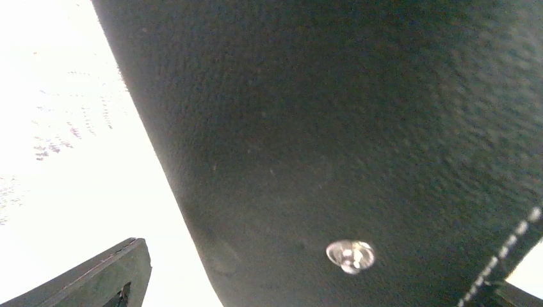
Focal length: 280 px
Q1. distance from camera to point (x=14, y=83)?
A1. ~12.3 inches

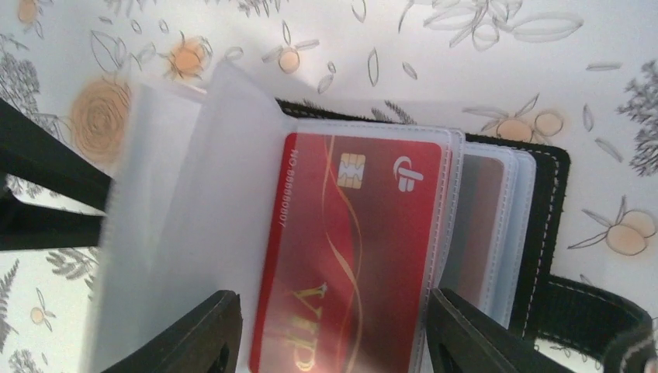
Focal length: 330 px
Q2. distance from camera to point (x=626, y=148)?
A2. ~4.1 inches

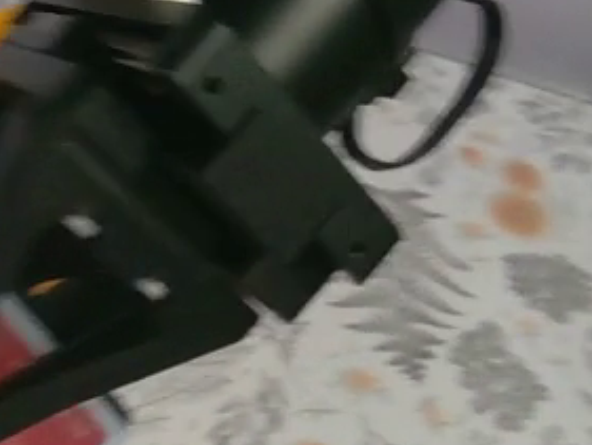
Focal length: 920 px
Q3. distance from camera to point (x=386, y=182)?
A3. ~25.2 inches

